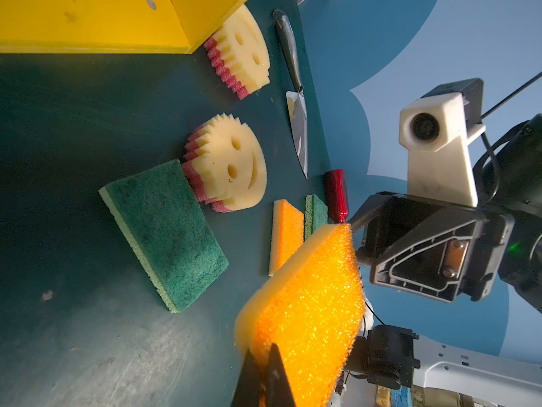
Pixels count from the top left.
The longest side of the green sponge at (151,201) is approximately 0.112 meters.
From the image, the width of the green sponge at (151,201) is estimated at 0.068 meters.
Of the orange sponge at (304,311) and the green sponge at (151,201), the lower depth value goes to the orange sponge.
